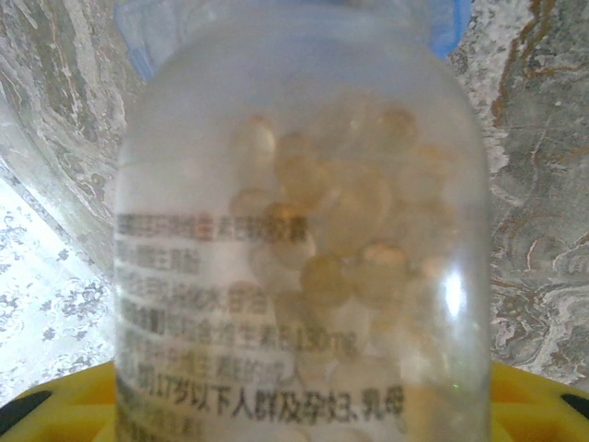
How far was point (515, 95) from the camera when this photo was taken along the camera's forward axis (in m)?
0.090

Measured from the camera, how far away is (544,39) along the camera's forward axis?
80 millimetres

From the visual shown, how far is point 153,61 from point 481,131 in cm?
12.3

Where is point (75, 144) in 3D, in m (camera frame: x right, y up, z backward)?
(-0.141, 0.049, -0.227)

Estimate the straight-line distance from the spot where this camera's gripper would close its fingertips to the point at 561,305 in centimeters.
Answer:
9.9

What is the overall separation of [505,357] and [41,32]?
261 millimetres

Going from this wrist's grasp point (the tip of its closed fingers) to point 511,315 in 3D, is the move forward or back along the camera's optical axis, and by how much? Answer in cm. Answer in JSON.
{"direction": "forward", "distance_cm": 5.0}

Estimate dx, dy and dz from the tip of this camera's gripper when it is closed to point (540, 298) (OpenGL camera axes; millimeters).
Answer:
(87, 7, -37)

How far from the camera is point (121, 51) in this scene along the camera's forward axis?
149 mm

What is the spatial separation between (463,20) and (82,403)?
112 millimetres

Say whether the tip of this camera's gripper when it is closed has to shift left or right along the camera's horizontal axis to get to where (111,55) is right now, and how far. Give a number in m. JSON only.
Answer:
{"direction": "left", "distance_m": 0.082}

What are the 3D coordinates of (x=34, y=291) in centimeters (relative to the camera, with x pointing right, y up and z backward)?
(-27.7, -7.3, -37.4)

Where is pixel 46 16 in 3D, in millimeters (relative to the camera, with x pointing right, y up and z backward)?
(-111, 90, -156)

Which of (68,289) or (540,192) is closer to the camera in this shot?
(540,192)

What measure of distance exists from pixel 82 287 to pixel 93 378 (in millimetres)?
407

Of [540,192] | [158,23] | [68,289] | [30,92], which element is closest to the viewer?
[540,192]

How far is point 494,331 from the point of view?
155 mm

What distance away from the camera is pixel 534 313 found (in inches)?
5.38

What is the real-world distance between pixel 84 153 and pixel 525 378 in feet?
0.833

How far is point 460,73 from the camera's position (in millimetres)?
93

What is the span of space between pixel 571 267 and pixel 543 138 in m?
0.049

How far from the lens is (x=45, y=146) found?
0.254 m

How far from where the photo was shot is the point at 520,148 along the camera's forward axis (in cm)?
9.8

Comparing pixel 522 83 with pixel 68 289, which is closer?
pixel 522 83

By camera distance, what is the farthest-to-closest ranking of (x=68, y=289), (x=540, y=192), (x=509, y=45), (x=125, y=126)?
1. (x=68, y=289)
2. (x=125, y=126)
3. (x=540, y=192)
4. (x=509, y=45)

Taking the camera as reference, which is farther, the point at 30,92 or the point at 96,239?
the point at 96,239

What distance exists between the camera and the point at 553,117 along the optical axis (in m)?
0.089
